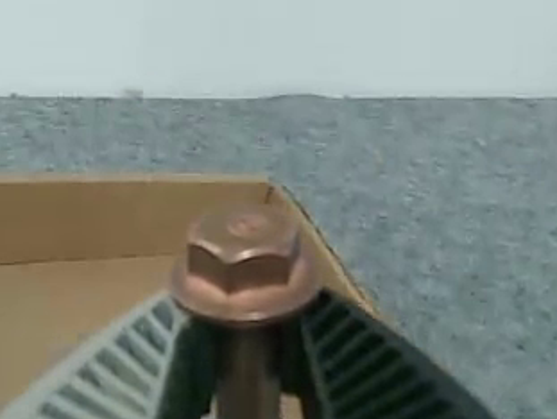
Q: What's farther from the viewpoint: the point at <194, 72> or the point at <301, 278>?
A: the point at <194, 72>
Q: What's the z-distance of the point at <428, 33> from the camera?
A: about 26.3 inches
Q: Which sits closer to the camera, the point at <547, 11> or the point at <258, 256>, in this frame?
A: the point at <258, 256>
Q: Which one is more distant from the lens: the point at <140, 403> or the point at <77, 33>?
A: the point at <77, 33>
